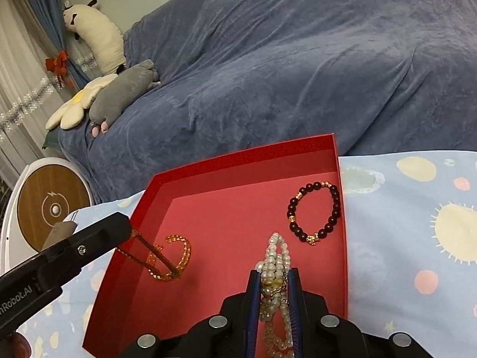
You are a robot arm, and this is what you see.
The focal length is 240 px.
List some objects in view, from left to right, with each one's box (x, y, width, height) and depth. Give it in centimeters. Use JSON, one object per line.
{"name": "gray plush toy", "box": [89, 59, 72, 78], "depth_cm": 88.6}
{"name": "gold bracelet", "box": [117, 230, 74, 51], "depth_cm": 23.0}
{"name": "dark bead bracelet", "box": [287, 181, 54, 64], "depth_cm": 20.4}

